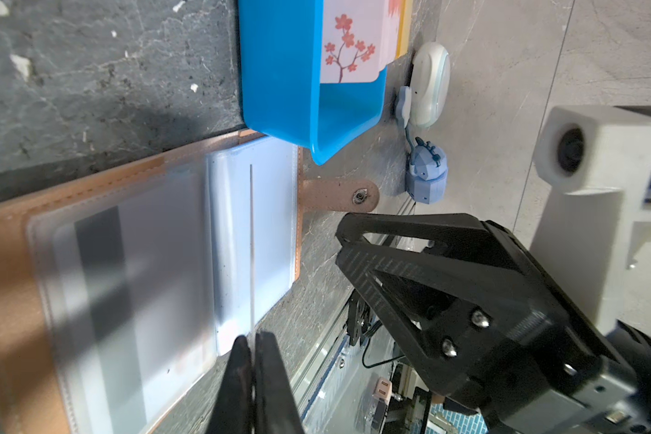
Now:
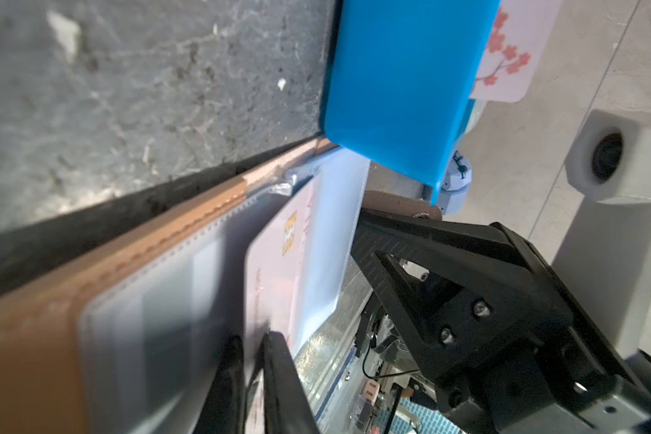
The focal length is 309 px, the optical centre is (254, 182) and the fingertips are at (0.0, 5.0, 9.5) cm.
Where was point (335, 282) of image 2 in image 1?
[286, 253]
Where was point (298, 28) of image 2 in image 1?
[201, 47]
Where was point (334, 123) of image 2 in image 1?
[251, 116]
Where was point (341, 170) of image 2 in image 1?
[268, 154]
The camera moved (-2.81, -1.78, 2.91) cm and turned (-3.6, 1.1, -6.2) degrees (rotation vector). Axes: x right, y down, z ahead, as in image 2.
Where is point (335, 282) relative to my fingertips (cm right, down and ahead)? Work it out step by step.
Match in image 1: (286, 253)
Lens distortion: small
Without the rotation = (286, 253) rotated by (3.6, -1.1, 6.2) degrees = (273, 235)
Disparity in x = 273 - 335 = -62 px
Pixels from centre = 273 - 254 = 19 px
Depth = (focal length · move right - pixels from centre · move ahead) / disparity = (309 · (-2.81) - 19 · 2.91) / (-62) = (-868.29 - 55.29) / (-62) = -923.58 / (-62) = 14.9 cm
Right of the camera ≈ 3.9 cm
Down from the camera ≈ 4.5 cm
Offset = (right, down, depth) - fingertips = (3.9, 4.5, 14.9) - (0.0, 5.0, 9.5) = (3.9, -0.5, 5.4) cm
Between the fingers? no
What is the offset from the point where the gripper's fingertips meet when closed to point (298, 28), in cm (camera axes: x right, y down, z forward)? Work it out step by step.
Match in image 1: (201, 47)
Lens distortion: small
Without the rotation = (201, 47) rotated by (3.6, -1.1, 6.2) degrees = (210, 17)
Disparity in x = 210 - 298 = -88 px
Pixels from centre = 210 - 254 = -44 px
Depth = (focal length · move right - pixels from centre · move ahead) / disparity = (309 · (-2.81) - (-44) · 2.91) / (-88) = (-868.29 - (-128.04)) / (-88) = -740.25 / (-88) = 8.4 cm
Right of the camera ≈ 1.2 cm
Down from the camera ≈ -3.9 cm
Offset = (right, down, depth) - fingertips = (1.2, -3.9, 8.4) - (0.0, 5.0, 9.5) = (1.2, -8.9, -1.1) cm
Between the fingers? no
